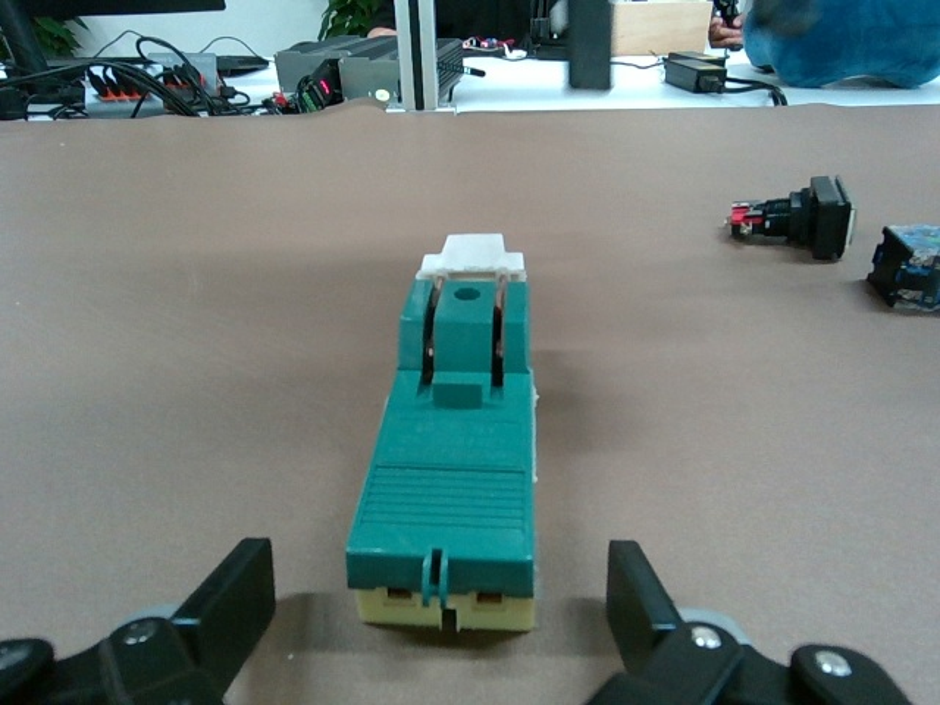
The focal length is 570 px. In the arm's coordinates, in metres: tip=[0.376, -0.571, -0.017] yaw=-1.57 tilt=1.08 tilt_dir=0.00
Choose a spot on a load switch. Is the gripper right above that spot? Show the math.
Load switch: pixel (450, 470)
Where the gripper would land: (438, 574)
Offset right in the picture ≈ 0.005 m
Offset up in the picture ≈ 0.003 m
Picture right, in the arm's axes = (cos(yaw), sin(yaw)) = (cos(-1.57), sin(-1.57)) = (0.001, -1.000)
Picture up, in the arm's axes = (-sin(yaw), cos(yaw)) = (1.000, 0.001)
Move = offset right * picture right + offset up * picture up = 0.005 * (0.001, -1.000) + 0.003 * (1.000, 0.001) = (0.003, -0.005) m
Goal = tip + move = (0.376, -0.571) + (0.003, -0.005) = (0.379, -0.576) m
Distance to move = sqrt(0.003^2 + (-0.005)^2) = 0.006 m
Lined up (within 0.02 m)? 0.006 < 0.02, so yes
